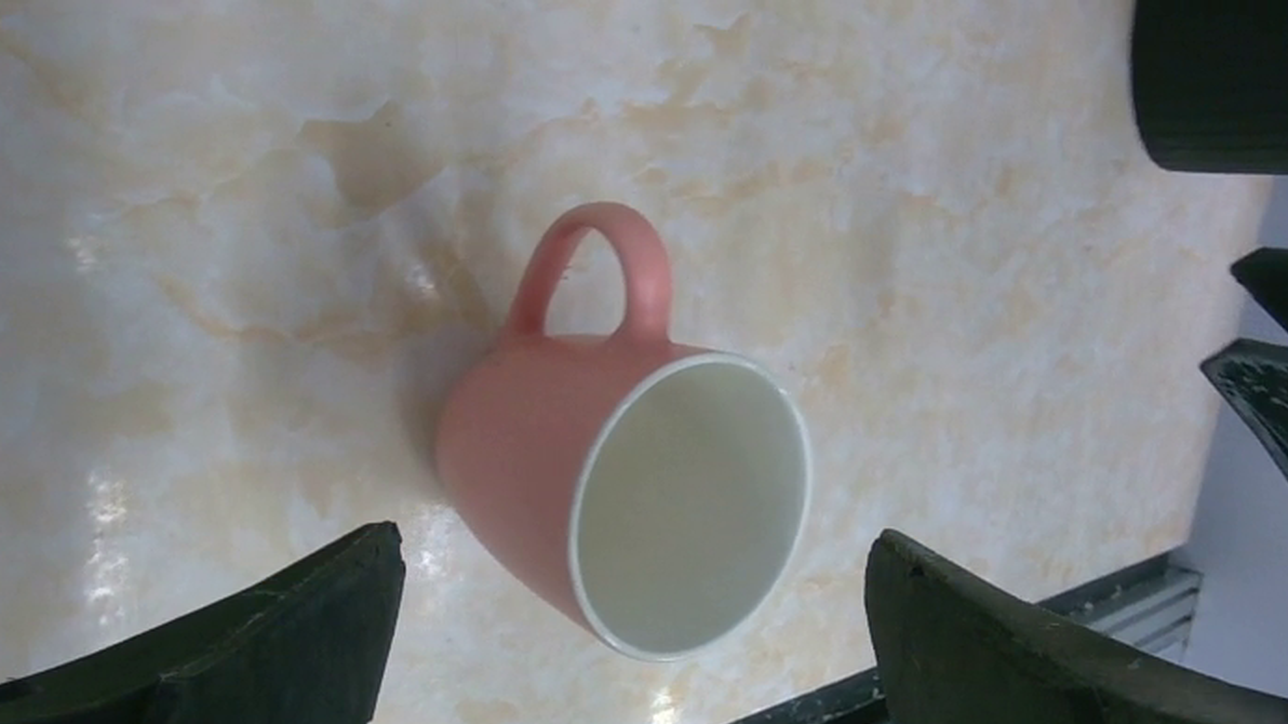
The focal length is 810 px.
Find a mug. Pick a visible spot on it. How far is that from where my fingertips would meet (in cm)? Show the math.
Where the fingertips would meet: at (625, 551), depth ≈ 14.9 cm
Mug: at (685, 544), depth ≈ 24.5 cm
Forward = object depth - fingertip depth = 24.5 - 14.9 = 9.6 cm
Right of the fingertips ≈ 1.8 cm
Down from the fingertips ≈ 1.0 cm
Straight-line distance = sqrt(forward^2 + right^2 + down^2) = sqrt(9.6^2 + 1.8^2 + 1.0^2) = 9.8 cm
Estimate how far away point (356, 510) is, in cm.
25.8
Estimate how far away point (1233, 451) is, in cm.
74.4
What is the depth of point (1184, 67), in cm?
47.6
